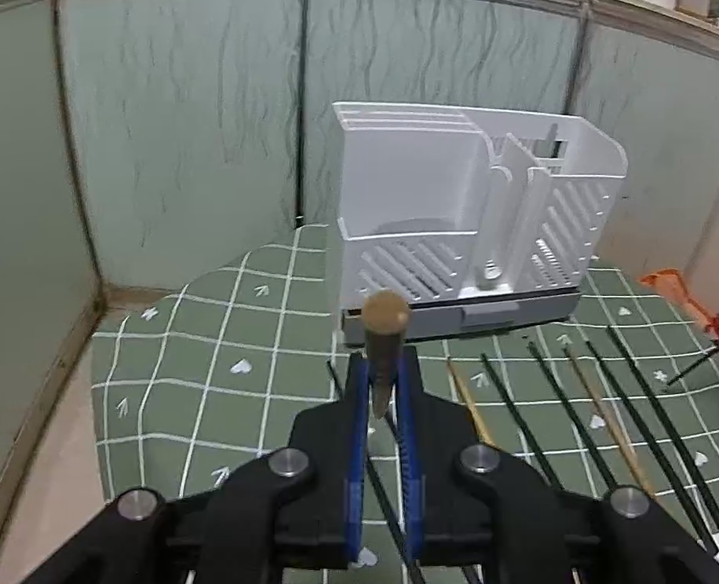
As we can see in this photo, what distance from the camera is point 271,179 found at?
827 millimetres

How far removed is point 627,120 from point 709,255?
1.349 ft

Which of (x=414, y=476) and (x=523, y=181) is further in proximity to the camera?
(x=523, y=181)

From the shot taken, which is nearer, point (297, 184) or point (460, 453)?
point (460, 453)

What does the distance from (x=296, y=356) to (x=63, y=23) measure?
2.372 feet

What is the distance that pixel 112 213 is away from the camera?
871 mm

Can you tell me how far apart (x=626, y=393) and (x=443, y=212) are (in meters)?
0.24

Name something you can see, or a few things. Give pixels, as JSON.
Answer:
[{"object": "wooden chopstick", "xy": [383, 352]}]

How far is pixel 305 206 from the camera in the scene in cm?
86.3

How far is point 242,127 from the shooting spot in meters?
0.77

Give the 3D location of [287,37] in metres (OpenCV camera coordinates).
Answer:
(-0.115, -0.393, 0.671)

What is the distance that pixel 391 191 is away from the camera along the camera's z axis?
35.3cm

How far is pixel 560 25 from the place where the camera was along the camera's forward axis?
25.33 inches

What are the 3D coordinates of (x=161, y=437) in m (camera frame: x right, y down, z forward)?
(-0.144, 0.107, 0.320)

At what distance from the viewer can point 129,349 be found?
383 mm

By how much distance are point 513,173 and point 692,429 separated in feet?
0.94

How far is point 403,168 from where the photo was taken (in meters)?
0.34

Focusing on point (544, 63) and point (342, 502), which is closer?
point (342, 502)
